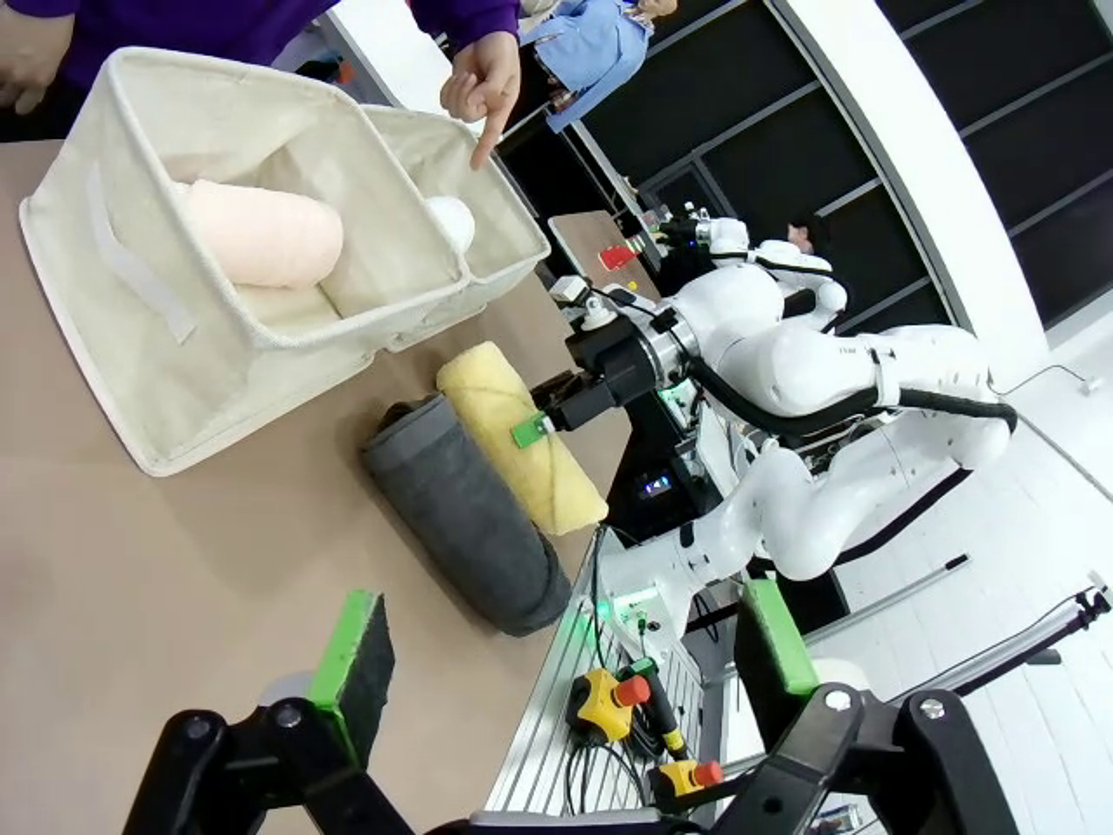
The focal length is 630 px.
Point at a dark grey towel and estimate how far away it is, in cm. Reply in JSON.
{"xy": [426, 465], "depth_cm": 46.7}
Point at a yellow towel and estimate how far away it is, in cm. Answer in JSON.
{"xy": [553, 491], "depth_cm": 63.2}
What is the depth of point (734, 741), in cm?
109.3
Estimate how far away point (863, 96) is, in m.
3.598
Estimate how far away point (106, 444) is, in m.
0.300
